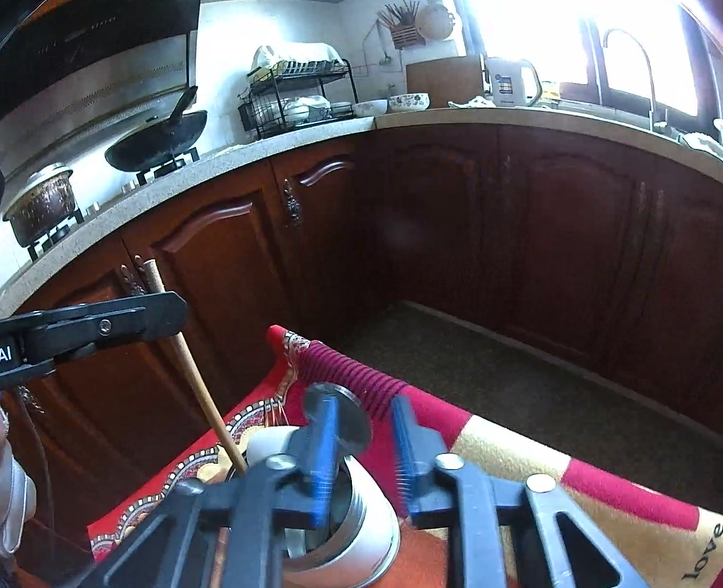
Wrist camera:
Query: From this vantage point, how far off is the cup located at (360,529)?
Result: About 122 mm.
Query: The point at (516,382) farther than the point at (517,176) by?
Result: About 176 mm.
Query: I need to know which of the cloth located at (502,450) and the point at (295,494) is farther from the camera.
Result: The cloth located at (502,450).
Query: Which is farther out, the point at (102,298) or the point at (267,444)?
Result: The point at (102,298).
Query: Tell me the distance between the camera and the point at (490,188).
Result: About 747 mm.
Query: Give the depth of the point at (576,323) relative to the camera.
Result: About 730 mm.
Query: what is distance between the cup located at (360,529) and the cloth located at (502,450)
Result: About 132 mm.
